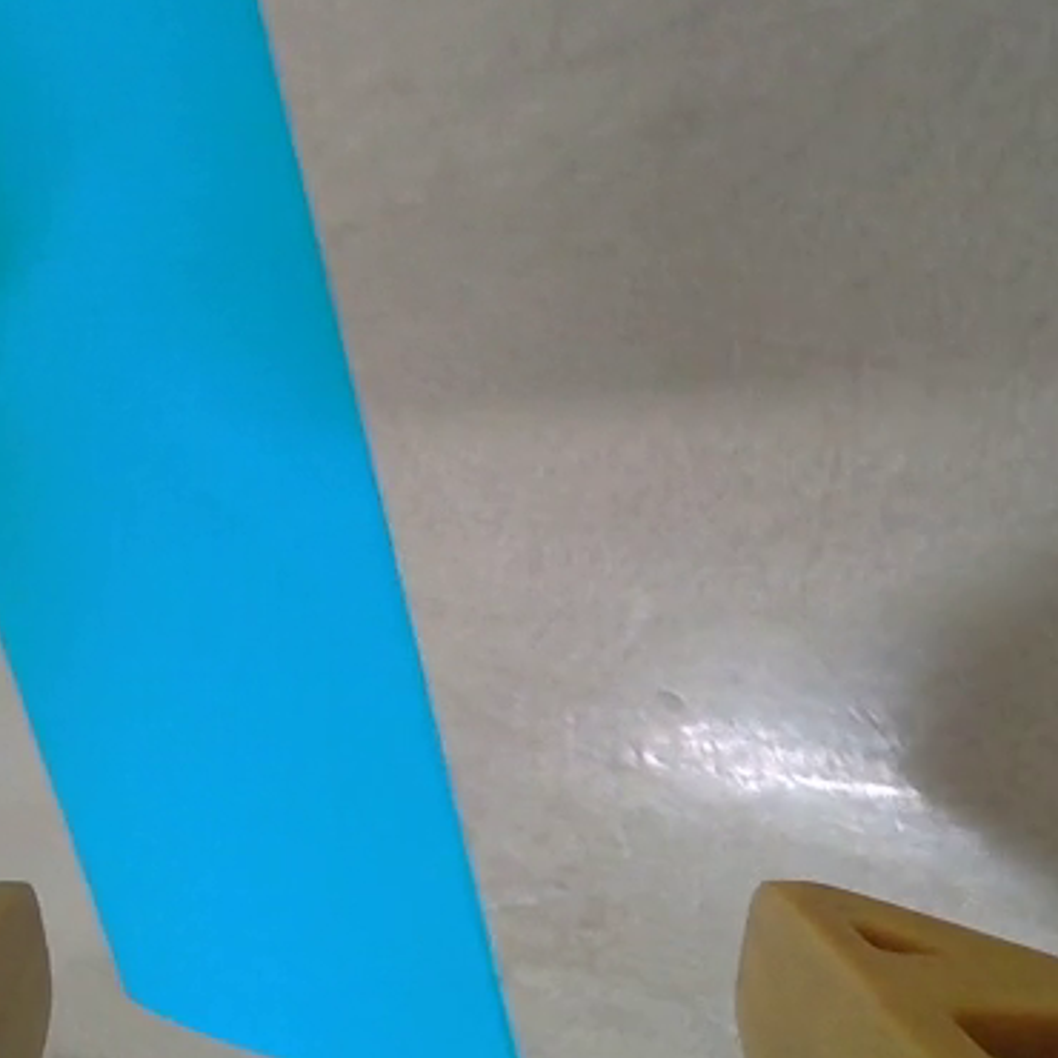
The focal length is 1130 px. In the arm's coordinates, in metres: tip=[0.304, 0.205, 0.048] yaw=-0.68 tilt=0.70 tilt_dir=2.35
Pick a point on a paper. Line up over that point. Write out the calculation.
Paper: at (152, 481)
Spot straight below the gripper: (625, 741)
Error right in the picture ≈ -0.077 m
Error up in the picture ≈ 0.011 m
Picture right, in the arm's axes = (cos(yaw), sin(yaw)) = (cos(-0.68), sin(-0.68)) = (0.778, -0.629)
Picture up, in the arm's axes = (-sin(yaw), cos(yaw)) = (0.629, 0.778)
Move = error right × picture right + error up × picture up = -0.077 × (0.778, -0.629) + 0.011 × (0.629, 0.778) = (-0.053, 0.057) m
New position = tip + move = (0.304, 0.205) + (-0.053, 0.057) = (0.251, 0.262) m
Length of the move = √((-0.053)² + 0.057²) = 0.078 m
Lined up before the move (within 0.02 m)? 0.078 ≥ 0.02, so no
